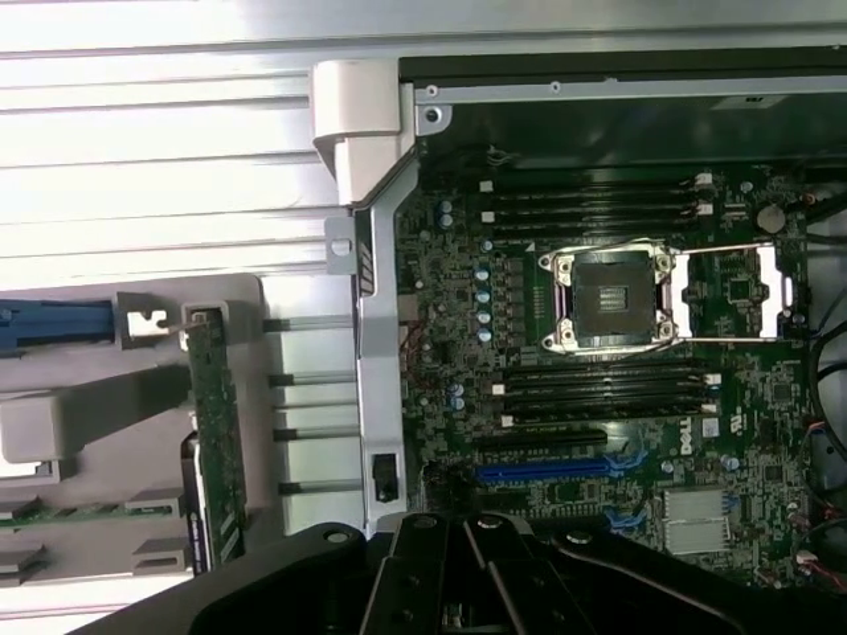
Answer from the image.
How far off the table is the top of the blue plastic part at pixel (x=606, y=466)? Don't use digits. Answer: three centimetres
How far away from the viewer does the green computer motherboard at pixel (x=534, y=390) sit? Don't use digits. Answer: thirty-six centimetres
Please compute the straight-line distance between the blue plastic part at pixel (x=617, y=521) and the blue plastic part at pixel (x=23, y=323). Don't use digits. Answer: thirty-eight centimetres
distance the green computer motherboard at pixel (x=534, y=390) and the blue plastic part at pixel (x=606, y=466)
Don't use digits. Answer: seven centimetres
